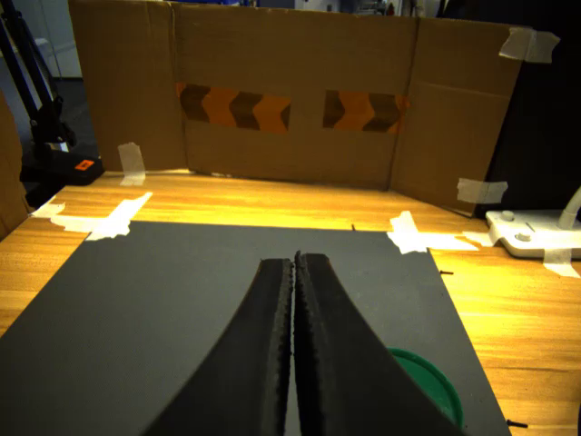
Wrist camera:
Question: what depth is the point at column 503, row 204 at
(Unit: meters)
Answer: about 0.595 meters

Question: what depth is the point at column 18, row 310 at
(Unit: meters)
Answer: about 0.436 meters

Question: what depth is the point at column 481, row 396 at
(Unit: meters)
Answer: about 0.370 meters

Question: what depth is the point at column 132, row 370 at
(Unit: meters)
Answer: about 0.375 meters

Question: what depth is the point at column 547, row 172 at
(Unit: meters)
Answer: about 0.572 meters

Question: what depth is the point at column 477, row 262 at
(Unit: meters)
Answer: about 0.507 meters

